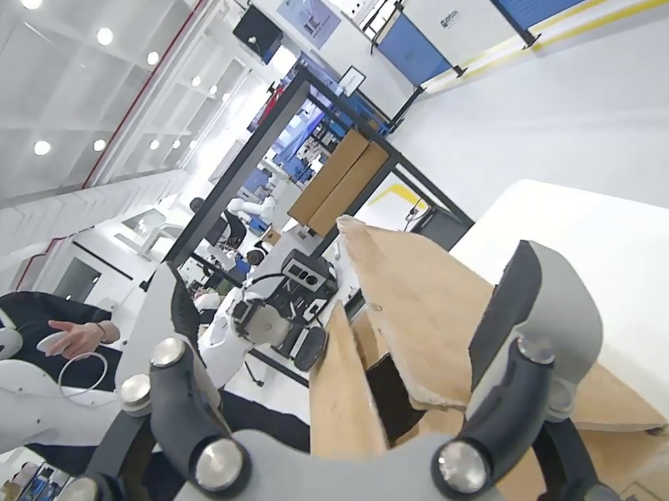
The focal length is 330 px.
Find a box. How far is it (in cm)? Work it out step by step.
Position in the image: (353, 144)
Opposite edges: (296, 219), (361, 135)
Size in pixels = √((361 − 296)² + (219 − 135)²) = 106 px
Real size ≈ 28.8 cm
Depth = focal length × real size / size in pixels = 330 × 28.8 / 106 = 89.7 cm
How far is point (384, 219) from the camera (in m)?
2.376
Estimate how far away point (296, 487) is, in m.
0.056
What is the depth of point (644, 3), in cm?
149.5
